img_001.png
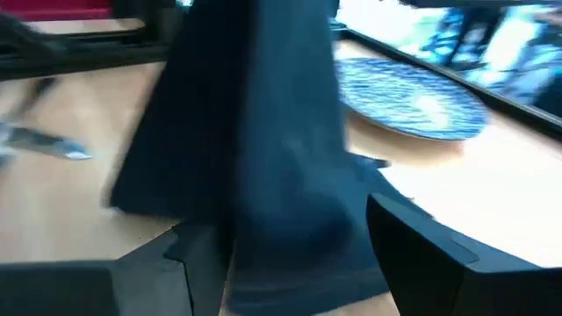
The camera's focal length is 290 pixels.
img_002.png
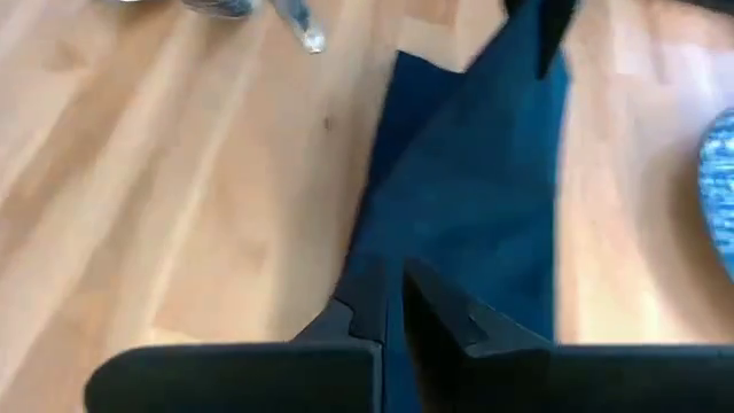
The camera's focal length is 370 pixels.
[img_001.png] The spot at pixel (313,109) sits 9.7 centimeters from the camera.
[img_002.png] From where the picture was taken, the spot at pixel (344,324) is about 6.4 centimeters away.
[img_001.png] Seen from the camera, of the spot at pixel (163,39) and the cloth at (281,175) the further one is the spot at pixel (163,39).
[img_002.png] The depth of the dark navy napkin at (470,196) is 22.3 centimeters.
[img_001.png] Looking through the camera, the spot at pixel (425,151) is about 32.3 centimeters away.
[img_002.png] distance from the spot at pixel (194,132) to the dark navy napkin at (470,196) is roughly 16.6 centimeters
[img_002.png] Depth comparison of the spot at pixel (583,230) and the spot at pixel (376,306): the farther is the spot at pixel (583,230).
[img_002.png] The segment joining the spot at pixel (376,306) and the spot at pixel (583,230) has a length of 20.8 centimeters.
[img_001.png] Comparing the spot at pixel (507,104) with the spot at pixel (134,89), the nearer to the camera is the spot at pixel (134,89).
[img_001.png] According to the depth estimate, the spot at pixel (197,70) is 9.0 centimeters from the camera.
